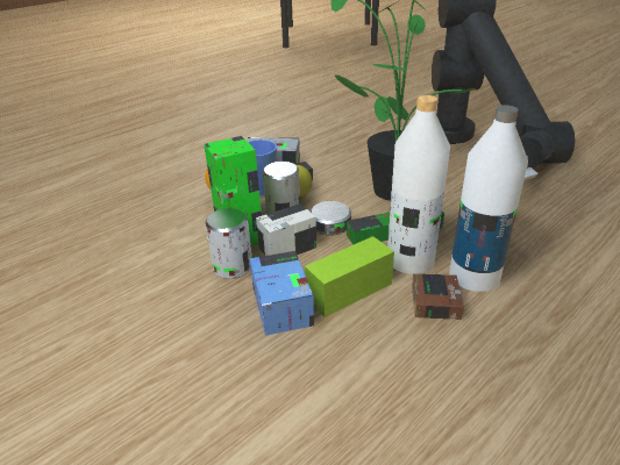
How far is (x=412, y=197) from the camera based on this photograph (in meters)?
0.841

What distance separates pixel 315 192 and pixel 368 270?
375 millimetres

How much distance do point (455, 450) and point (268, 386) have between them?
0.860 ft

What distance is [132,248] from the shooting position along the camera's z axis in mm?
1019

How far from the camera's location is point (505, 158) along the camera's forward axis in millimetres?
751

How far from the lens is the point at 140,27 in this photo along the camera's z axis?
2619 millimetres

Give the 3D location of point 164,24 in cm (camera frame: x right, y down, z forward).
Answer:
(-75.2, -107.3, 264.7)

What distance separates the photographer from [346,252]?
867mm

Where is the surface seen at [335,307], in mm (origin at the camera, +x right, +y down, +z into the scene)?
(42, 124, 846)

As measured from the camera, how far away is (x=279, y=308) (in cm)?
78.8

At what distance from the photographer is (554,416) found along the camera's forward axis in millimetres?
678

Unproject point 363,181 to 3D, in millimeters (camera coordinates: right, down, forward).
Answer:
(126, -120, 1216)

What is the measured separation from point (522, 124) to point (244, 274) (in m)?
0.770

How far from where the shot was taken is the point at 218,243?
884 millimetres

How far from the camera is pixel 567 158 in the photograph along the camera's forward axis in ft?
4.036

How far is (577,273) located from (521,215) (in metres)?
0.197

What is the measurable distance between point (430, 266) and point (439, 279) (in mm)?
68

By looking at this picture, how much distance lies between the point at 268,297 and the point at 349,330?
0.466 ft
